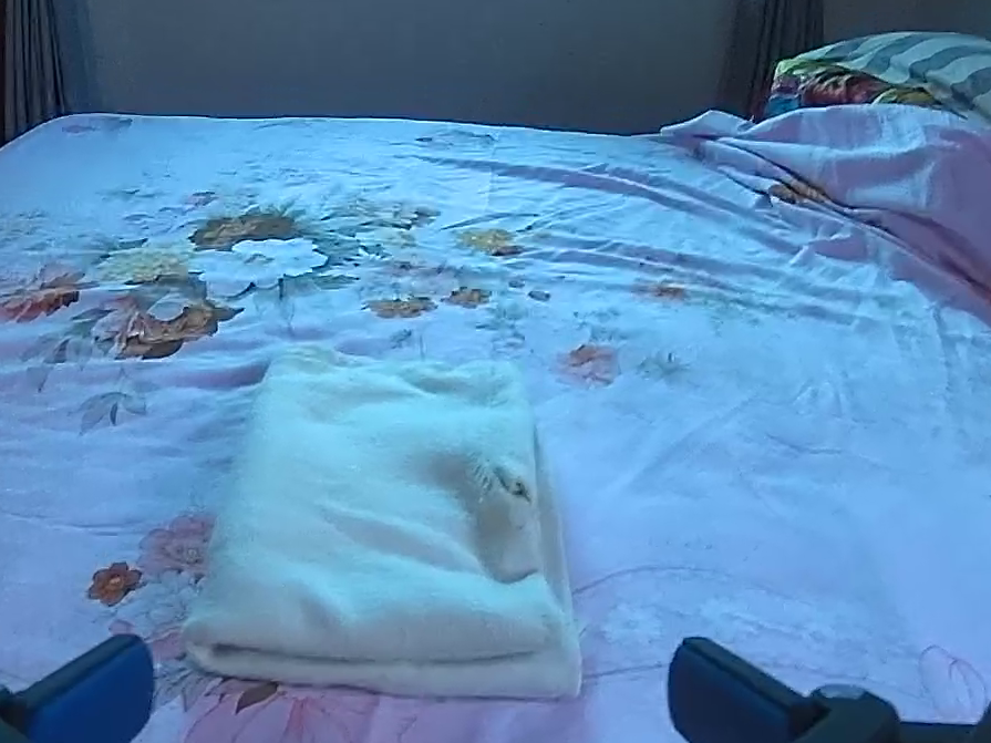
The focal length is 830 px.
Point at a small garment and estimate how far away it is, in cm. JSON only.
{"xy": [383, 549], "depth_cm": 42.3}
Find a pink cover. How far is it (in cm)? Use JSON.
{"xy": [857, 410], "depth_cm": 62.0}
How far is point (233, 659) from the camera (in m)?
0.374
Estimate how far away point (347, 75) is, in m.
1.990
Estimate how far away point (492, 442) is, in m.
0.485
